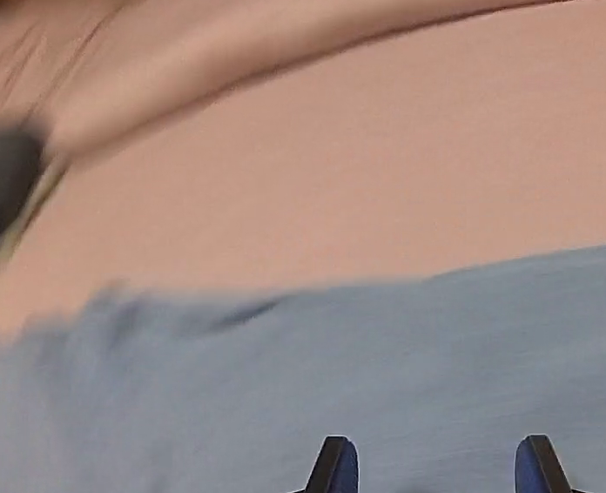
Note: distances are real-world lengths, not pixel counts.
Measured point to point, pixel (209, 226) and pixel (160, 471) are 186 mm apart.
Comparing how far pixel (209, 226) and pixel (441, 327) are from the camera, the nearer is pixel (441, 327).
Relative to pixel (160, 471), pixel (370, 257) is further back by 39 mm.
The camera's distance to pixel (153, 403) comes out to 252 mm.
